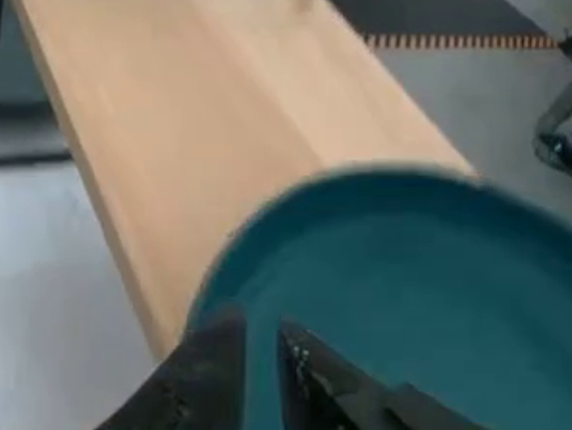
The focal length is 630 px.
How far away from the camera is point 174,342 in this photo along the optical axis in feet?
0.612

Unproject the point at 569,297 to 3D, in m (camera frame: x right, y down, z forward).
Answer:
(0.095, 0.028, 0.230)

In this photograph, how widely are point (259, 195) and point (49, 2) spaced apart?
143mm

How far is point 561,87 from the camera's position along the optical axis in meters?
3.022

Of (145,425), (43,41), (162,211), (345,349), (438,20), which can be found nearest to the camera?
(145,425)

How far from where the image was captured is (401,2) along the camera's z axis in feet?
9.962

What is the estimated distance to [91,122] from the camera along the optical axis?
0.239m

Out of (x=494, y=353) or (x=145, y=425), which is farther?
(x=494, y=353)

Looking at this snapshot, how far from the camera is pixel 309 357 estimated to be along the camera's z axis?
84mm

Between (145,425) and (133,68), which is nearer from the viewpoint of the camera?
(145,425)

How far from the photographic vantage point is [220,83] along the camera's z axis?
29.2cm

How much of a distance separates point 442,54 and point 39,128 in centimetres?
260.4

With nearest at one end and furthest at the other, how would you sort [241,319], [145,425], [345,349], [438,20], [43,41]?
[145,425] < [241,319] < [345,349] < [43,41] < [438,20]

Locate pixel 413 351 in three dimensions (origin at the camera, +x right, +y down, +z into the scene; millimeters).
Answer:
(39, 43, 204)

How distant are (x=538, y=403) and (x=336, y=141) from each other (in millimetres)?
139

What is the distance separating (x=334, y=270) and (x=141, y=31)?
0.164 m

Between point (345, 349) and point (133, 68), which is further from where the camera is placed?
point (133, 68)

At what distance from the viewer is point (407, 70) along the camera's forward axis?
2591 millimetres

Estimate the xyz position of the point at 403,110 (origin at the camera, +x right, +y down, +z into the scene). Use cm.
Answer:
(5.9, -5.4, 33.8)

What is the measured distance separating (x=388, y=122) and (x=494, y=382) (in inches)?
5.99

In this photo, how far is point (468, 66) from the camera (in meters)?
2.831

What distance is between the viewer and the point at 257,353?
0.172 m

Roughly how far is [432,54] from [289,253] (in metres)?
2.733
